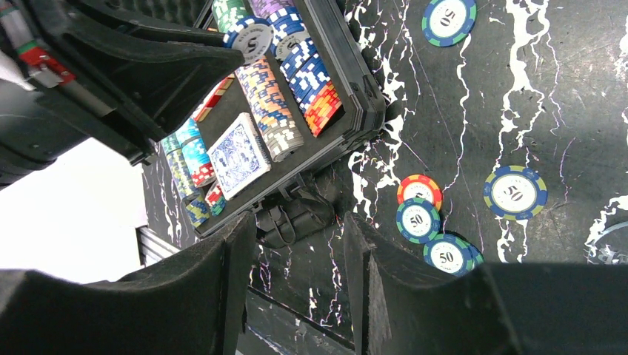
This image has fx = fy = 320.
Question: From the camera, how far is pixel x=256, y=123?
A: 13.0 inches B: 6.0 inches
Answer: A

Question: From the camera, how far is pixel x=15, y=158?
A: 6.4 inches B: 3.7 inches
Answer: A

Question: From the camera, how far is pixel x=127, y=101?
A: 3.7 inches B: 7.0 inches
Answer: B

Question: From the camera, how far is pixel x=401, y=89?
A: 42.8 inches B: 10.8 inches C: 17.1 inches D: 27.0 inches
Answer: B

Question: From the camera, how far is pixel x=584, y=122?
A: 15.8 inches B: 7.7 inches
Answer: B

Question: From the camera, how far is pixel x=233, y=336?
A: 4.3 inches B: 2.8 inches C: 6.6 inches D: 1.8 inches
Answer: A

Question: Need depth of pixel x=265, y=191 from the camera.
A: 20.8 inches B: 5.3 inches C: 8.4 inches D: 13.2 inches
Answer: D

